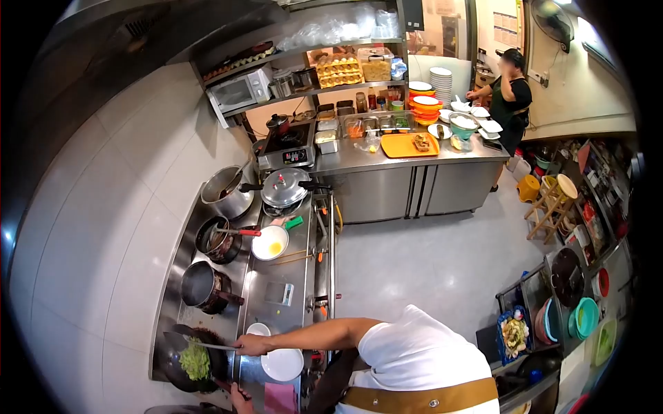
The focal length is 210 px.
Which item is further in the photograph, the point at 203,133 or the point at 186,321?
the point at 203,133

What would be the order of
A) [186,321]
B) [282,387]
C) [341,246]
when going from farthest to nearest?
[341,246]
[186,321]
[282,387]

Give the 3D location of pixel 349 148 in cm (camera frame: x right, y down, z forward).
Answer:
(18.6, -41.8, 141.6)

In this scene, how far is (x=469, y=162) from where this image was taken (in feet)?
4.07

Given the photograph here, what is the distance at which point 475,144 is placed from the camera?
1.19 meters

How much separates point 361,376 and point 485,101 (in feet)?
11.83

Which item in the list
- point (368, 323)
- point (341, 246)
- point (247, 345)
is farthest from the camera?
point (341, 246)

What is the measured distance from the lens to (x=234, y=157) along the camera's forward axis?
5.585ft

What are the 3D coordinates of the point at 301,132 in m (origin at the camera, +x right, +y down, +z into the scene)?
(-0.146, -0.527, 1.388)

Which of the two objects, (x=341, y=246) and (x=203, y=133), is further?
(x=341, y=246)

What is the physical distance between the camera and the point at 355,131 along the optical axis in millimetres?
1470

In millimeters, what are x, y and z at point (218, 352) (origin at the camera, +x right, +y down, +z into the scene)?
(-485, 667, 731)

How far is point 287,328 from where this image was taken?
803 millimetres

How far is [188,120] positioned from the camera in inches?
44.65

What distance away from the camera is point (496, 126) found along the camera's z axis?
1120 millimetres

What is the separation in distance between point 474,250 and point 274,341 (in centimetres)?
180.4

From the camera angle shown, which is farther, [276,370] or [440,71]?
[440,71]

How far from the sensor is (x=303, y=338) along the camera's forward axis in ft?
1.42

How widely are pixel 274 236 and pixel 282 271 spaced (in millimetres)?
175

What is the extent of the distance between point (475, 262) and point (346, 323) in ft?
5.26

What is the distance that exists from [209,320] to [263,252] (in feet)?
1.52

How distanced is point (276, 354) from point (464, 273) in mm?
1533

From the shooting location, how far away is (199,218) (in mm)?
1207
